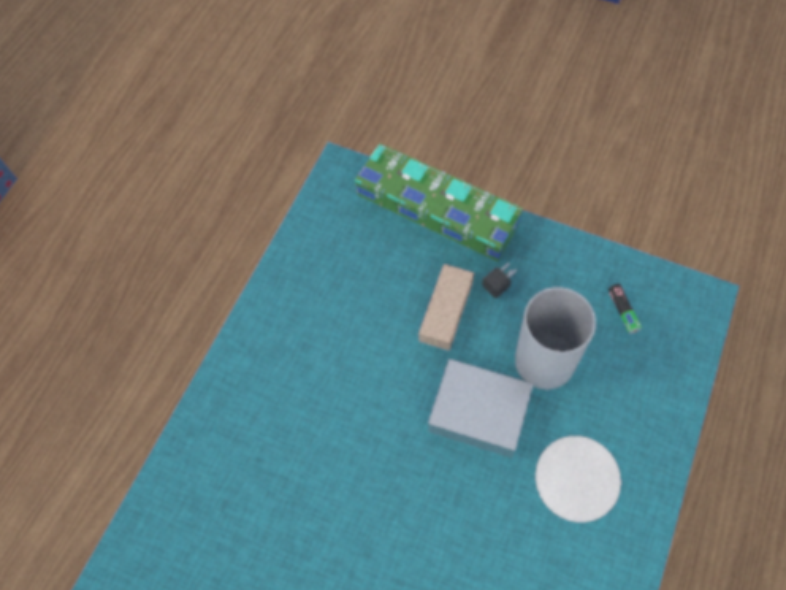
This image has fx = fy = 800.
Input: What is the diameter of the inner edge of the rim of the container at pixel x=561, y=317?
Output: 3.0 inches
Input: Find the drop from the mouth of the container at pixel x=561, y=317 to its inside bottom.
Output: 5.1 inches
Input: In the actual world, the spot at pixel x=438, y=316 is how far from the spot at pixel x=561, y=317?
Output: 6.1 inches
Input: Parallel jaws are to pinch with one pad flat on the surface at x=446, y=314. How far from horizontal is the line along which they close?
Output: 90°
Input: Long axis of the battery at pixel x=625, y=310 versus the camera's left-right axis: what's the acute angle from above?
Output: 73°
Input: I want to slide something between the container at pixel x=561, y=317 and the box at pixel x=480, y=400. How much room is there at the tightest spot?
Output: 0.4 inches
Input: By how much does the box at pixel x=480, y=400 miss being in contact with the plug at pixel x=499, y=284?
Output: 4.3 inches
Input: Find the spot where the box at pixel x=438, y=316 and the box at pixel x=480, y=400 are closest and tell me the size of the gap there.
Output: 1.0 inches
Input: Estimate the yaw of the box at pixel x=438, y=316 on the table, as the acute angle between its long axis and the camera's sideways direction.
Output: 71°
